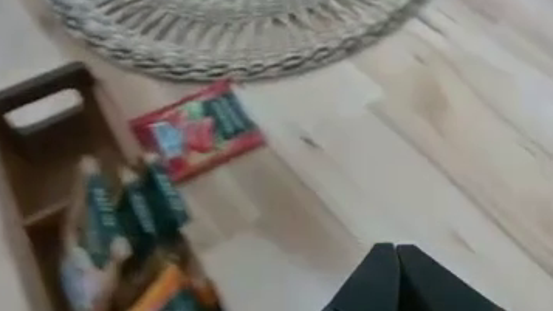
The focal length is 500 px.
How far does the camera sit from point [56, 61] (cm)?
41.2 centimeters, roughly.

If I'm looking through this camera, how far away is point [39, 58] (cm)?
41.5 centimeters.

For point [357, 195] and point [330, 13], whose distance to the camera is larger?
Point [330, 13] is the more distant one.

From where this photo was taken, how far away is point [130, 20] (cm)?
Roughly 42.7 centimeters from the viewpoint.

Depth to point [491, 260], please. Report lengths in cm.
Approximately 28.6 centimeters.

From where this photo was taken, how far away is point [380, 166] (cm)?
Estimated at 33.1 centimeters.

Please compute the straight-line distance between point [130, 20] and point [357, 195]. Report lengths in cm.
The distance is about 23.9 centimeters.

